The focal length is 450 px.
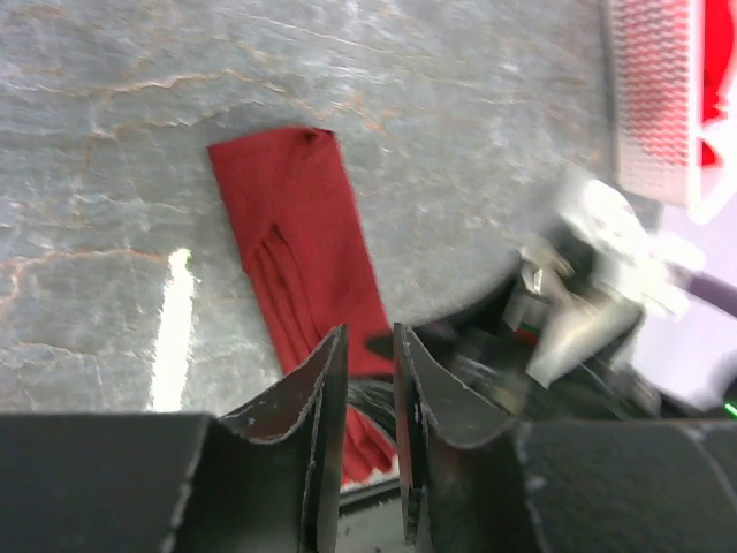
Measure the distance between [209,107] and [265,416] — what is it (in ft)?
0.778

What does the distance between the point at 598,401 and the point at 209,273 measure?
0.224m

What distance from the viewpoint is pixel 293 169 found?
28.8cm

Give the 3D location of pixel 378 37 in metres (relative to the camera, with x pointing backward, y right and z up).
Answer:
(-0.331, 0.002, 0.178)

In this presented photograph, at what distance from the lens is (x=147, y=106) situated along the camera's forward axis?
24.2 centimetres

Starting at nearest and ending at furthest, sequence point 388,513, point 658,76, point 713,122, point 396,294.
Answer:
point 396,294, point 388,513, point 658,76, point 713,122

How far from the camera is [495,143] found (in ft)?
1.437

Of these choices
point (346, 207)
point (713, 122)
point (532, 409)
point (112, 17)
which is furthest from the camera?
point (713, 122)

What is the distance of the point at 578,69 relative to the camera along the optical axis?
51.6cm

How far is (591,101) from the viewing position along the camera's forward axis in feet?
1.788

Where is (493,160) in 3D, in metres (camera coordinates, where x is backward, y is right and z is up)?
(-0.439, 0.116, 0.115)

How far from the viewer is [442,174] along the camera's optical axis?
1.304 feet

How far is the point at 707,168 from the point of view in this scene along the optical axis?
639mm

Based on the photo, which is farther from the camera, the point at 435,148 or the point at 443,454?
the point at 435,148

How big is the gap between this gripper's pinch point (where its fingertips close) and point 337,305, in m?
0.165

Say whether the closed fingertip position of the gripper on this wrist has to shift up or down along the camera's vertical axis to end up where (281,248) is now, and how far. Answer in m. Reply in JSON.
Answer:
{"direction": "up", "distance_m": 0.038}

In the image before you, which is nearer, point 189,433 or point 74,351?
point 189,433

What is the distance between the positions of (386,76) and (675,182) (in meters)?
0.406

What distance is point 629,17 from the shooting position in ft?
1.650

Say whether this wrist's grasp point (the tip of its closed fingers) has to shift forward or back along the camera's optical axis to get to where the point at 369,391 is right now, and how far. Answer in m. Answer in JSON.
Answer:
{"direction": "forward", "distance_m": 0.099}

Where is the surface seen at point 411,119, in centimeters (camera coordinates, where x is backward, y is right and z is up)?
(-36.4, 3.0, 12.9)

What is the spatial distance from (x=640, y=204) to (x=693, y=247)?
13.1cm

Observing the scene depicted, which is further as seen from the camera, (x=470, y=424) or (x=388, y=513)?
(x=388, y=513)

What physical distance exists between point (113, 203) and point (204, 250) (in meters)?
0.055

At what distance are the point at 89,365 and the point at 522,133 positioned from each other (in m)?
0.427

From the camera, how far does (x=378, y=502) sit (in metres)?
0.412

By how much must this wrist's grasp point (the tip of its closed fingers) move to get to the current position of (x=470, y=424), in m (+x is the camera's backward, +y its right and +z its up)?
(0.077, 0.017, -0.005)
